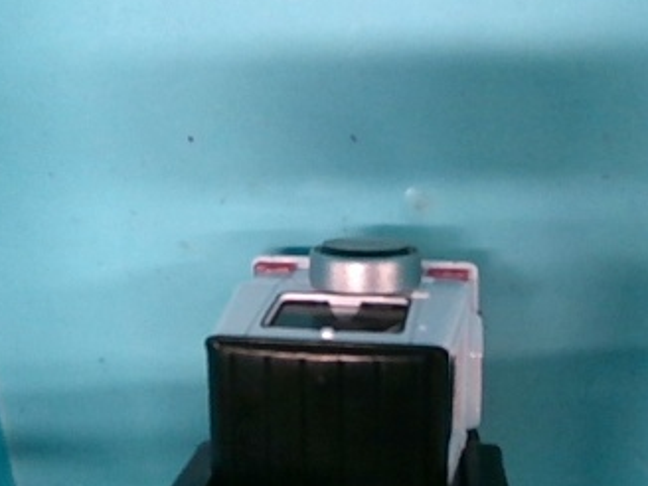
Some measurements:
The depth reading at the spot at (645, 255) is 7 in.
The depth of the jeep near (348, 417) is 5 in.
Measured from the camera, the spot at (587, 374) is 7 in away.
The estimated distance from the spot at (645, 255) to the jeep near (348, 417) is 3 in.
